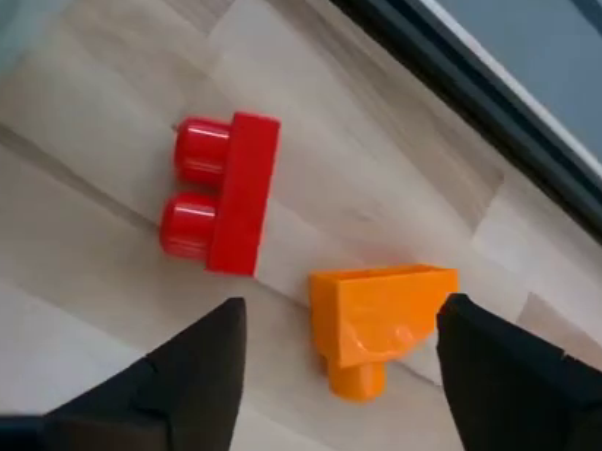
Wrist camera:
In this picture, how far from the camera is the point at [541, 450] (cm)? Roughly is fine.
The camera is 7 cm from the point at [541, 450].
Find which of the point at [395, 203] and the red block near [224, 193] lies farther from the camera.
The point at [395, 203] is more distant.
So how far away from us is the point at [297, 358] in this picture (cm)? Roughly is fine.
The depth is 23 cm.
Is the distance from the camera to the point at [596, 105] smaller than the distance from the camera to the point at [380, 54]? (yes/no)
No
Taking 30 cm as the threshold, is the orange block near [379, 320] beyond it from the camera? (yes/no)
No
